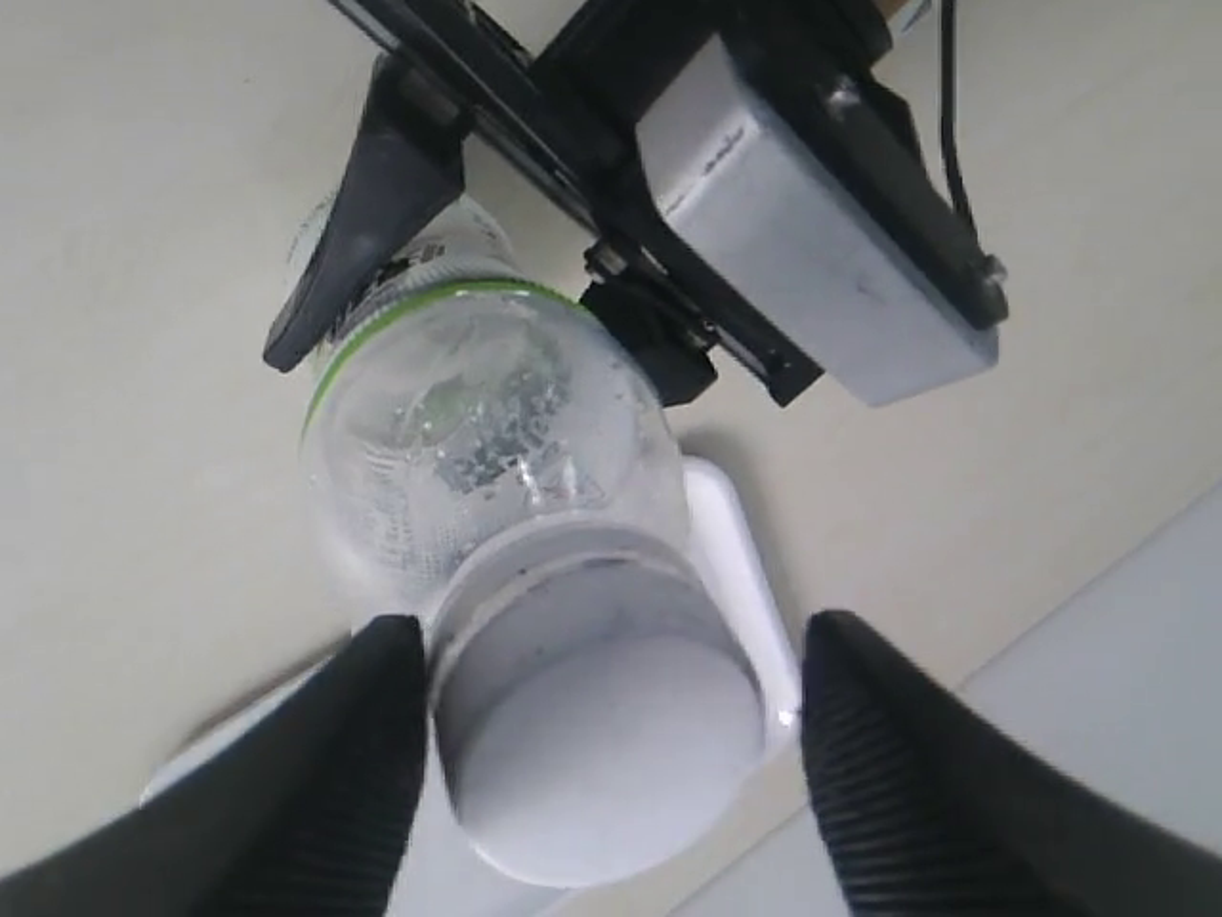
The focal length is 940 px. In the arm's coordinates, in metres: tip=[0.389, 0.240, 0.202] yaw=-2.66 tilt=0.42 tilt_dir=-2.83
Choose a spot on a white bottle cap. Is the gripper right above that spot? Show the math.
White bottle cap: at (590, 757)
Spot straight below the gripper: (621, 684)
Gap right in the picture ≈ -0.007 m
Gap up in the picture ≈ -0.002 m
Picture right, in the arm's axes = (cos(yaw), sin(yaw)) = (cos(-2.66), sin(-2.66)) = (-0.886, -0.463)
Picture up, in the arm's axes = (-sin(yaw), cos(yaw)) = (0.463, -0.886)
Move = gap right × picture right + gap up × picture up = -0.007 × (-0.886, -0.463) + (-0.002) × (0.463, -0.886) = (0.005, 0.005) m
Goal = tip + move = (0.389, 0.240) + (0.005, 0.005) = (0.394, 0.245) m
Length of the move = √(0.005² + 0.005²) = 0.007 m
Lined up (within 0.02 m)? 0.007 < 0.02, so yes
